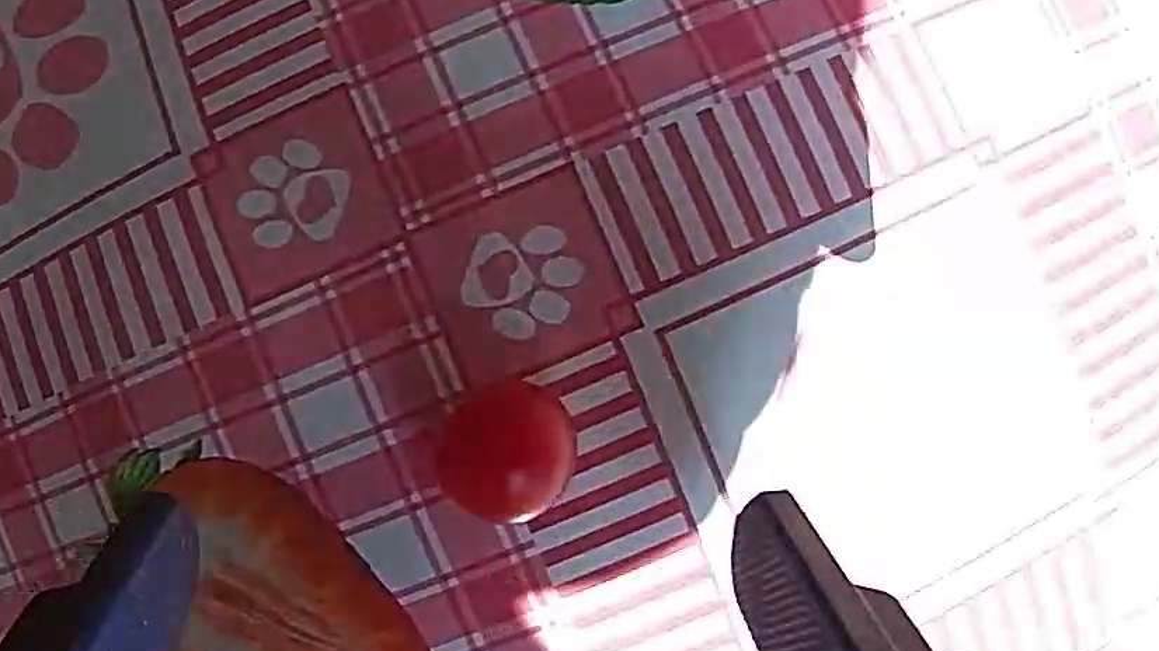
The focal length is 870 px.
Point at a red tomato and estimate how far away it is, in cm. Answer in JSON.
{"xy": [510, 441], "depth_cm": 12.3}
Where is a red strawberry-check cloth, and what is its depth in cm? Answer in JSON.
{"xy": [393, 48], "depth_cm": 14.3}
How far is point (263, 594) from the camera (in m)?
0.14
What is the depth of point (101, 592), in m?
0.09
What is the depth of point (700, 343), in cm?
13.5
